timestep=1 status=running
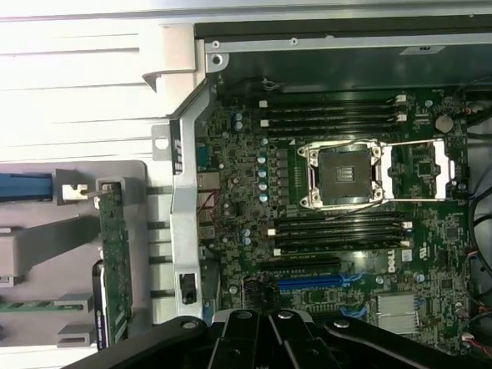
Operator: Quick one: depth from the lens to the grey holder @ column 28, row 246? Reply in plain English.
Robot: The z-distance from the camera to the grey holder @ column 28, row 246 is 0.242 metres.
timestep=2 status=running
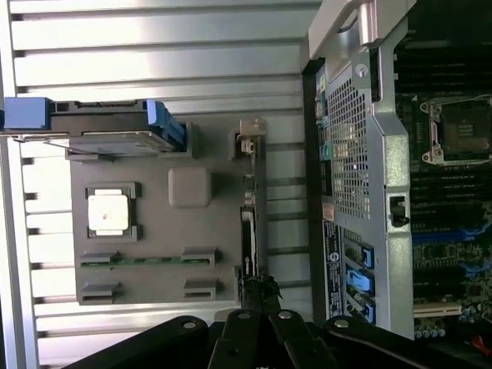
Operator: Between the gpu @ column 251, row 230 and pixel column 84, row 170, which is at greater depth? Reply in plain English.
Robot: Looking at the gpu @ column 251, row 230 and pixel column 84, row 170, the one further back is pixel column 84, row 170.
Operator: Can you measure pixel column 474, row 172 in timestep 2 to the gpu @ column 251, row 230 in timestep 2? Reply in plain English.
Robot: The segment joining pixel column 474, row 172 in timestep 2 and the gpu @ column 251, row 230 in timestep 2 has a length of 0.265 metres.
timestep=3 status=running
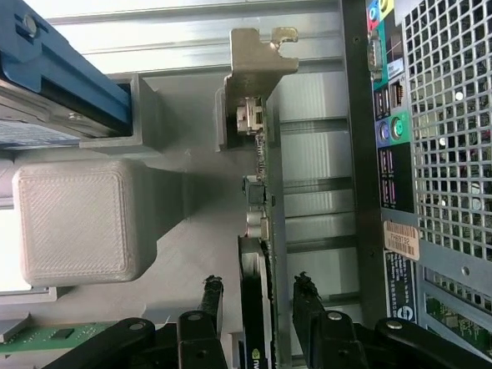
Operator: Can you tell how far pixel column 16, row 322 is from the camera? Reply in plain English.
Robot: The z-distance from the camera to pixel column 16, row 322 is 0.199 metres.
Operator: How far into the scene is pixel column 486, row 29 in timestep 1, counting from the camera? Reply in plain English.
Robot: From the look of it, pixel column 486, row 29 in timestep 1 is 0.215 metres from the camera.
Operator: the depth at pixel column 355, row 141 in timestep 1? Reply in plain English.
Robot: From where the picture was taken, pixel column 355, row 141 in timestep 1 is about 0.360 metres away.
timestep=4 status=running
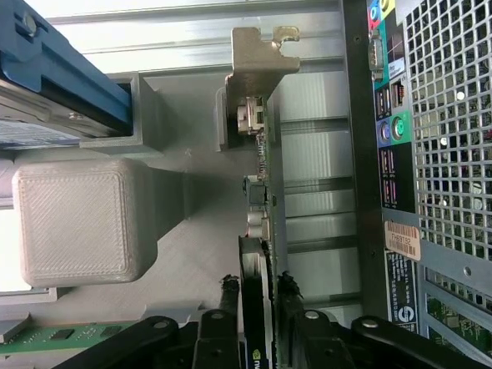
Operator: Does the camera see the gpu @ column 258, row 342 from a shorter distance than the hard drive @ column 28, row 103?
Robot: No.
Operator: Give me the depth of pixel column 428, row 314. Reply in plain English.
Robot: Looking through the camera, pixel column 428, row 314 is about 0.198 metres away.
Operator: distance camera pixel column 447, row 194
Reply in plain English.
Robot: Pixel column 447, row 194 appears at a camera distance of 0.142 metres.
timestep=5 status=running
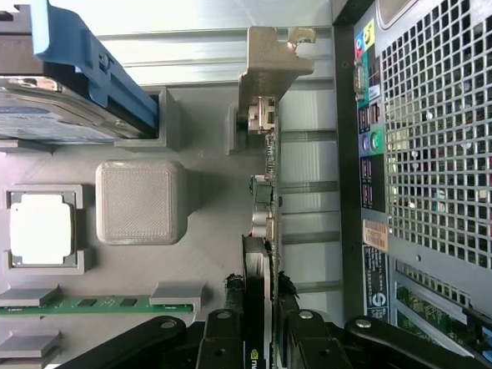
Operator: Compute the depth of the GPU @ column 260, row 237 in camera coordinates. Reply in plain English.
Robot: From the look of it, the GPU @ column 260, row 237 is 0.157 metres from the camera.
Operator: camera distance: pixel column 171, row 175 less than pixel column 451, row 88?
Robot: Yes.
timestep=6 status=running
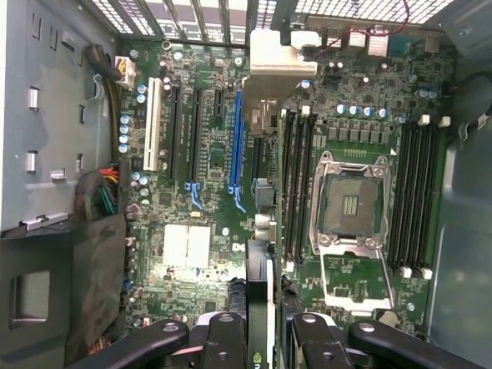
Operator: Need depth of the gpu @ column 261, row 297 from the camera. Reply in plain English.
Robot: The distance from the camera to the gpu @ column 261, row 297 is 0.132 metres.
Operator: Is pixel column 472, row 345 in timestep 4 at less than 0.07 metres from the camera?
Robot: No.
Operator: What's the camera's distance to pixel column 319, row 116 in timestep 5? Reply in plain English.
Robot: Pixel column 319, row 116 in timestep 5 lies at roughly 0.258 metres from the camera.
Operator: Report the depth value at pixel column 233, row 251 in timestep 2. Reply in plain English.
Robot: Relative to the camera, pixel column 233, row 251 in timestep 2 sits at a depth of 0.371 metres.
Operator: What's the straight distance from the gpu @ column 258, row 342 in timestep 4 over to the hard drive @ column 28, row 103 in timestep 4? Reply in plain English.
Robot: The real-world distance between the gpu @ column 258, row 342 in timestep 4 and the hard drive @ column 28, row 103 in timestep 4 is approximately 0.124 metres.
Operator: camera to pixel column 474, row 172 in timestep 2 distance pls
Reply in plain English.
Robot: Pixel column 474, row 172 in timestep 2 has a depth from the camera of 0.363 metres.
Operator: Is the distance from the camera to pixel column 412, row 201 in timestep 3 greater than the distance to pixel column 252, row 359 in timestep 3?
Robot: Yes.
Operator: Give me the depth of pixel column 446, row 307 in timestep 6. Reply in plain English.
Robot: The camera's distance to pixel column 446, row 307 in timestep 6 comes out to 0.305 metres.
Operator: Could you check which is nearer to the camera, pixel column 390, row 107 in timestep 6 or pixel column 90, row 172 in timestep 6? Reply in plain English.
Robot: Checking pixel column 390, row 107 in timestep 6 against pixel column 90, row 172 in timestep 6, the one with less depth is pixel column 90, row 172 in timestep 6.
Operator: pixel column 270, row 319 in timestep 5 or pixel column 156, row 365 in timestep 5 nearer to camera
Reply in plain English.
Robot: Of pixel column 270, row 319 in timestep 5 and pixel column 156, row 365 in timestep 5, nearest the camera position is pixel column 156, row 365 in timestep 5.
